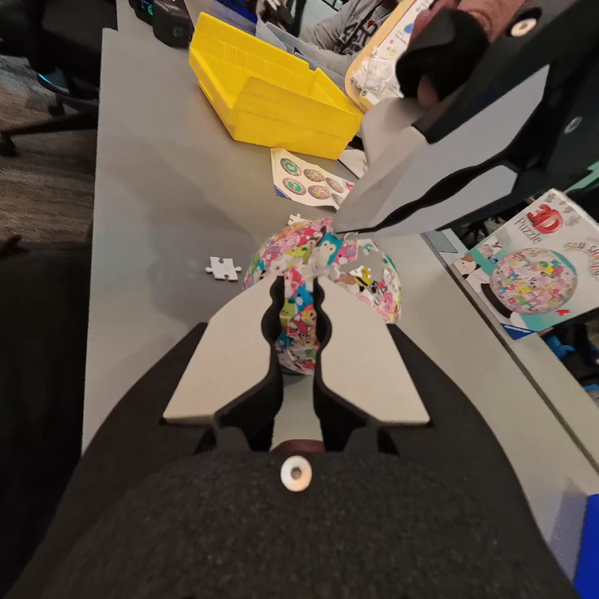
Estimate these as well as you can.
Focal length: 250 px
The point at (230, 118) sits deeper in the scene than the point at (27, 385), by 0.191 meters.
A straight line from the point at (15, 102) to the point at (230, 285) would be 1.810 meters long.
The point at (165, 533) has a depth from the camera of 0.041 meters.
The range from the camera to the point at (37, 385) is 0.217 meters.
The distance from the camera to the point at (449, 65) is 0.097 meters.
